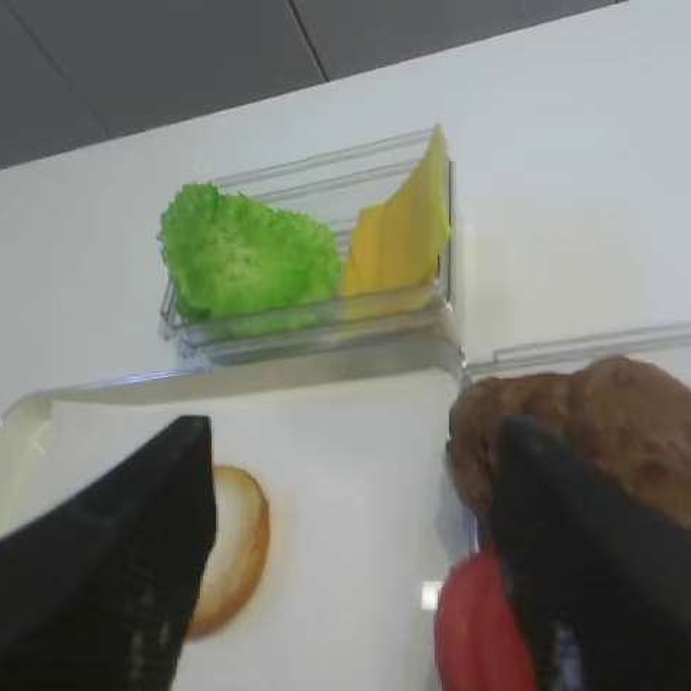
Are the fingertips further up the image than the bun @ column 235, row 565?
Yes.
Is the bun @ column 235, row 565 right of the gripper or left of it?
The side of the gripper that the bun @ column 235, row 565 is on is the left.
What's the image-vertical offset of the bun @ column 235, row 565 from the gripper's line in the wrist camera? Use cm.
From the hand camera's perspective, the bun @ column 235, row 565 is offset from the gripper centerline by 20.8cm down.
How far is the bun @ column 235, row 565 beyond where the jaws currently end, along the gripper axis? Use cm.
Looking down the gripper's axis, the fingertips are behind the bun @ column 235, row 565 by 21.9cm.
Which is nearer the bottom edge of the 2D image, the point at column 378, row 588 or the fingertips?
The point at column 378, row 588 is closer to the bottom edge than the fingertips.
